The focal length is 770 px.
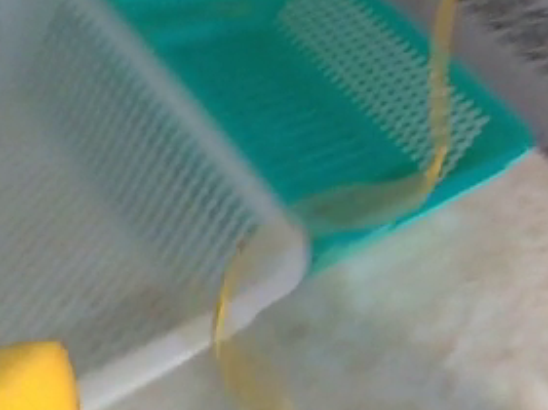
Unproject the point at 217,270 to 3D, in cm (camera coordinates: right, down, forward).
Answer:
(-3.5, 4.1, 51.5)

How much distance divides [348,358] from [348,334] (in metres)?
0.019

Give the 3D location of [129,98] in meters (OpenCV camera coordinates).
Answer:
(-0.100, -0.076, 0.554)

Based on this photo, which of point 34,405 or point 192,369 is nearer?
point 34,405

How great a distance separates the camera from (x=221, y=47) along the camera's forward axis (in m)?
0.755

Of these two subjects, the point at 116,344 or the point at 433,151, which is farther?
the point at 433,151

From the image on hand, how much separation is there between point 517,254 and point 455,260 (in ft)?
0.231

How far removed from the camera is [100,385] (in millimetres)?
378

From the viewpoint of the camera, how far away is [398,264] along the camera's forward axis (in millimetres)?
632

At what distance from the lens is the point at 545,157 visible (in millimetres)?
799

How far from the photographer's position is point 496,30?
87.3cm

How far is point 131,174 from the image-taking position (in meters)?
0.560

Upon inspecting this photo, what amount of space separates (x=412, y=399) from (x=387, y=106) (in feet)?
0.929

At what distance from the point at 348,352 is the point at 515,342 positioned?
0.486ft

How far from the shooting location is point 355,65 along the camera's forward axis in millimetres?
732

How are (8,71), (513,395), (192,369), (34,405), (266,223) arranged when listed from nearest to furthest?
(34,405), (266,223), (192,369), (513,395), (8,71)

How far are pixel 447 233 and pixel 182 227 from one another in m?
0.256

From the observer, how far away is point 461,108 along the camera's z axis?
0.663 m

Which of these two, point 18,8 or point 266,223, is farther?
point 18,8

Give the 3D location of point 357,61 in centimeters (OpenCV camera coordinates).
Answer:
(8.1, -13.8, 73.0)

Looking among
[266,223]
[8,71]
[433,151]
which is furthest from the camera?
[433,151]

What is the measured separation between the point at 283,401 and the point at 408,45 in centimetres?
33.8

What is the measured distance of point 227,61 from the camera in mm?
744
